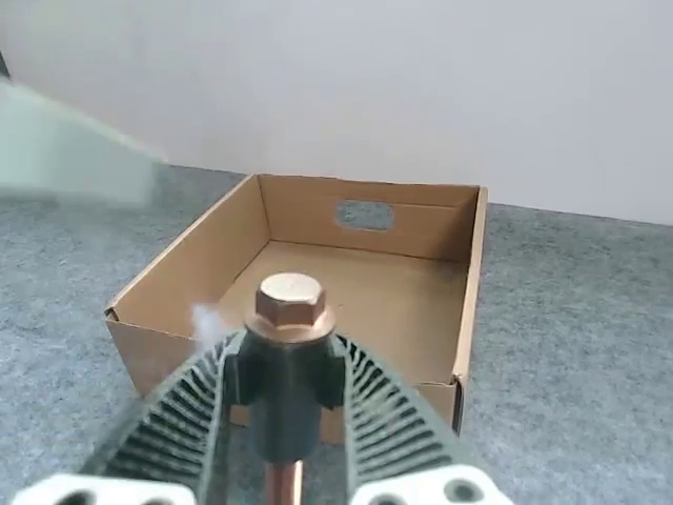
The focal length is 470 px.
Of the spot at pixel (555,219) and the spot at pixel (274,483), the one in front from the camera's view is the spot at pixel (274,483).
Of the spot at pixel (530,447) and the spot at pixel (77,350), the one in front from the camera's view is the spot at pixel (530,447).
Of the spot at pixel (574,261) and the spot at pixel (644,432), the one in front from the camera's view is the spot at pixel (644,432).
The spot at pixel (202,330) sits thirty-three centimetres from the camera.
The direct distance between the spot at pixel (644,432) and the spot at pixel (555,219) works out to twenty-four centimetres.
